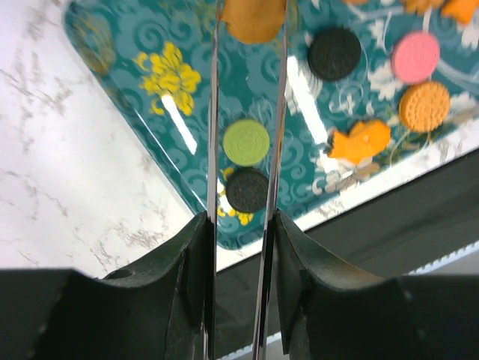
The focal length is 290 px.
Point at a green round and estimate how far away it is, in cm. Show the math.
Position in the image: (247, 138)
Edges: (245, 118), (245, 166)
Size in the image = 166 - 118 = 48 px
Physical size ≈ 4.5 cm
Distance from the camera = focal length · physical size / size in the image = 290 · 4.5 / 48 = 27.2 cm
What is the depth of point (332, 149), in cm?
28.8
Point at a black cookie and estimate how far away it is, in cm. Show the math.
Position in the image: (334, 50)
Edges: (310, 66), (358, 42)
Size in the image = √((358 - 310)² + (66 - 42)²) = 54 px
Physical size ≈ 4.7 cm
Distance from the camera = focal length · physical size / size in the image = 290 · 4.7 / 54 = 25.2 cm
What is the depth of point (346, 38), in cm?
25.0
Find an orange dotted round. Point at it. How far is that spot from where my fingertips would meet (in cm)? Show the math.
Where the fingertips would meet: at (240, 218), depth ≈ 14.9 cm
Orange dotted round: at (424, 104), depth ≈ 27.8 cm
Ahead = object depth - fingertip depth = 27.8 - 14.9 = 12.9 cm
Right of the fingertips ≈ 17.5 cm
Down from the fingertips ≈ -9.2 cm
Straight-line distance = √(ahead² + right² + down²) = √(12.9² + 17.5² + (-9.2)²) = 23.6 cm
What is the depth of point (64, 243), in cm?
30.9
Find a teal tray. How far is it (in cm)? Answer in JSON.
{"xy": [145, 49], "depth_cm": 25.0}
